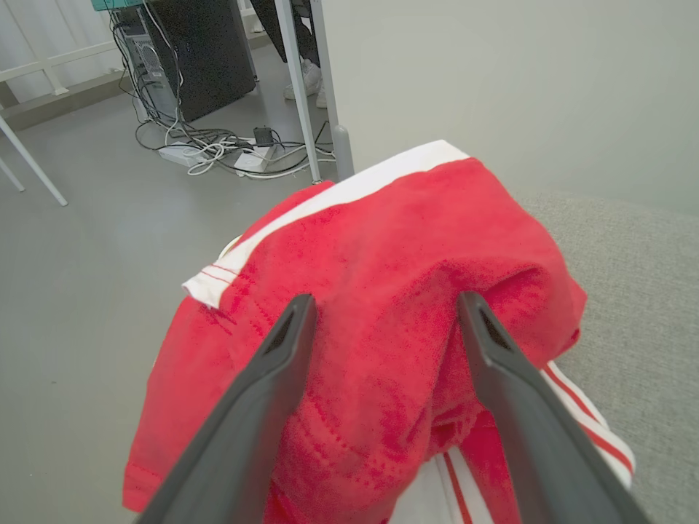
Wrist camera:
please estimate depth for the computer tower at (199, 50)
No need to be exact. roughly 1.80 metres
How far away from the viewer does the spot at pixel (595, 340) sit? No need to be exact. roughly 0.18 metres
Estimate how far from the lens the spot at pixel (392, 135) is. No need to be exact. roughly 0.78 metres
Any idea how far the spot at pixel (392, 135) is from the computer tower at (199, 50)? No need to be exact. roughly 1.49 metres
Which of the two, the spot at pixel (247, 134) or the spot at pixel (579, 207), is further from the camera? the spot at pixel (247, 134)
